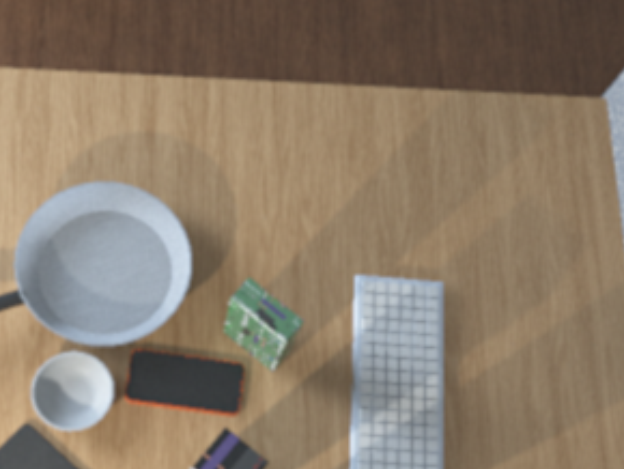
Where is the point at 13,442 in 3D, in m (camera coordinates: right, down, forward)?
(-0.396, 0.275, 1.252)

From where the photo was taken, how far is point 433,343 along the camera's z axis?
1.378 metres

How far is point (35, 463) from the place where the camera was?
4.086ft

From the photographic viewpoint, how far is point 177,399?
130.4cm

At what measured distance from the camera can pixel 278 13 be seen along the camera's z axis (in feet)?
7.475

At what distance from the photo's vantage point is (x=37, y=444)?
4.118ft

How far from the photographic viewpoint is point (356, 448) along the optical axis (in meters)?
1.308

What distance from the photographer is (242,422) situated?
4.306 ft

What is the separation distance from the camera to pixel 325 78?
223.4 centimetres

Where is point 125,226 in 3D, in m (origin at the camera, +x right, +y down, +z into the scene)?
(-0.268, -0.010, 1.390)

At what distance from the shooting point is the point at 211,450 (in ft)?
3.638
